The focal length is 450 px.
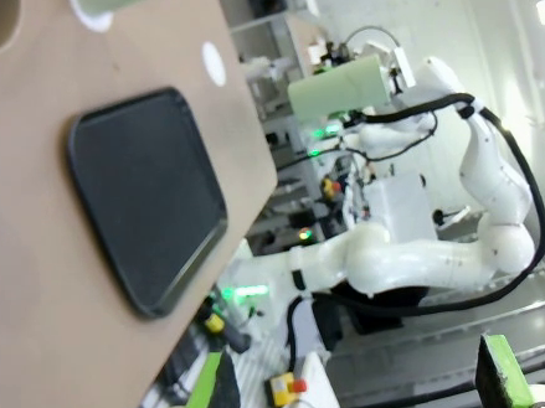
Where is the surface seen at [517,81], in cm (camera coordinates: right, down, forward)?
(252.6, -128.5, 412.1)

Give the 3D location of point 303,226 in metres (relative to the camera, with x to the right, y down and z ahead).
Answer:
(0.181, 0.132, 2.664)

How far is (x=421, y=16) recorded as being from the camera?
4657mm

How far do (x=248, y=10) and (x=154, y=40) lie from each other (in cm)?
429.5

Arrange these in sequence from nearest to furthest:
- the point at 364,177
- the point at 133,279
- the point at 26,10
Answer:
the point at 26,10
the point at 133,279
the point at 364,177

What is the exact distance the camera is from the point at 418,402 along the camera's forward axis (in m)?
0.712

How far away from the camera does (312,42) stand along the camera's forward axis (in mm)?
2649

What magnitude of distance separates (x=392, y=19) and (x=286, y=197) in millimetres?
2967

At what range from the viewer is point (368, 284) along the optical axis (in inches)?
38.63

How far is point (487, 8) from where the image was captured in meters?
4.179

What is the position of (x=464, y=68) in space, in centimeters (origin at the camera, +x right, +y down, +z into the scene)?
(219.0, -156.1, 472.4)

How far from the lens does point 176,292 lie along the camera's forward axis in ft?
1.935

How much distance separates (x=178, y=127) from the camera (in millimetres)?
725

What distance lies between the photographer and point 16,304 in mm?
346

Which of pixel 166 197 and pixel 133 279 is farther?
pixel 166 197

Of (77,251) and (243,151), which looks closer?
(77,251)

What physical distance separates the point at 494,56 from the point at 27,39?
5034 mm

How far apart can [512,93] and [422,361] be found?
2.966m

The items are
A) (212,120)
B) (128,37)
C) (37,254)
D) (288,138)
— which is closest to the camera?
(37,254)

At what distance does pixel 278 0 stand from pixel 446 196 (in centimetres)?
289.8

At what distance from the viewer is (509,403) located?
3.94 inches

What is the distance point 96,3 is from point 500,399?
59.8 cm

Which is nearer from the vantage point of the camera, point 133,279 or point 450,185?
point 133,279
